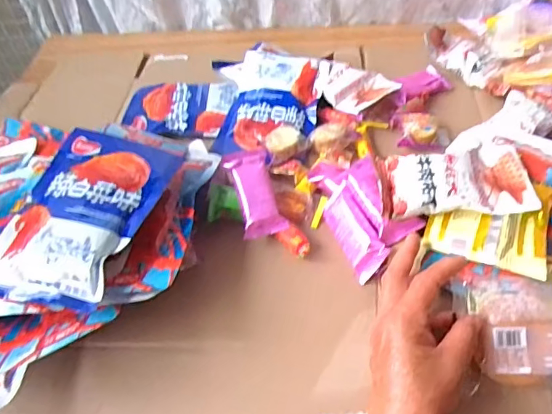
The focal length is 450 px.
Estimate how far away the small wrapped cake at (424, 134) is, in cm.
53.3
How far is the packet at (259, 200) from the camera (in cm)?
45.7
